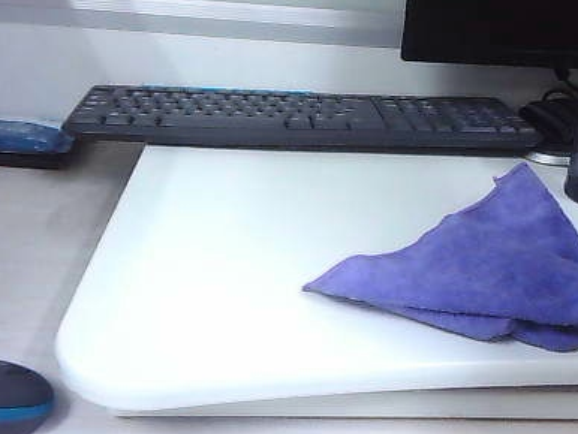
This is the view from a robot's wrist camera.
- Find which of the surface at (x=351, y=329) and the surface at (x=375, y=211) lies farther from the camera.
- In terms of distance to the camera, between the surface at (x=351, y=329) and the surface at (x=375, y=211) the larger belongs to the surface at (x=375, y=211).
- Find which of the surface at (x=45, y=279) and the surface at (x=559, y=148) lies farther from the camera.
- In terms of distance to the camera, between the surface at (x=45, y=279) and the surface at (x=559, y=148) the larger belongs to the surface at (x=559, y=148).
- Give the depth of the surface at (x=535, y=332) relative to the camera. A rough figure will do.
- The estimated depth of the surface at (x=535, y=332) from the camera is 36 centimeters.
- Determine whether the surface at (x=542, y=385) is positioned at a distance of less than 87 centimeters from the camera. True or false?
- true
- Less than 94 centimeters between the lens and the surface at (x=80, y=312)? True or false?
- true
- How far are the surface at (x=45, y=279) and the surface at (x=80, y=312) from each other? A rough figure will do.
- The actual distance between the surface at (x=45, y=279) and the surface at (x=80, y=312) is close to 14 centimeters.
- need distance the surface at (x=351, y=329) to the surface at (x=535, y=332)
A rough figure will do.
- The vector from the surface at (x=351, y=329) to the surface at (x=535, y=332) has a length of 10 centimeters.
